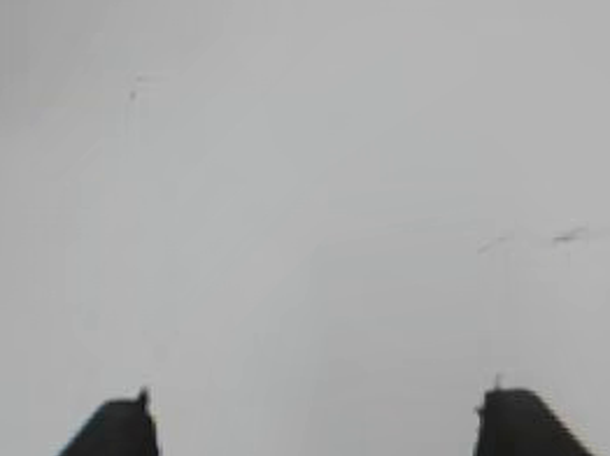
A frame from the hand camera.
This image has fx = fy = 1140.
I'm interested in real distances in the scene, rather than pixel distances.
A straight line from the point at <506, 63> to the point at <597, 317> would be 111 millimeters long.
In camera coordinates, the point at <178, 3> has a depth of 447 millimeters.
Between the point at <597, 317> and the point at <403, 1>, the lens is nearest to the point at <597, 317>.
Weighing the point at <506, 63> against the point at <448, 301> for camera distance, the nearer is the point at <448, 301>.
